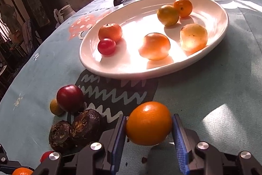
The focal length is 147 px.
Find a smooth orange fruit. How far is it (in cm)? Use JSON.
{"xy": [148, 123], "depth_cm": 10.2}
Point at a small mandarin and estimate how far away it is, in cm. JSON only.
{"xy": [110, 32], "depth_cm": 23.6}
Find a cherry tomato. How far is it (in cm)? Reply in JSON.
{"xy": [106, 46], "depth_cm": 22.3}
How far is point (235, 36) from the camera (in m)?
0.189
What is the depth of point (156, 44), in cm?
16.9
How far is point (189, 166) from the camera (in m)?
0.065
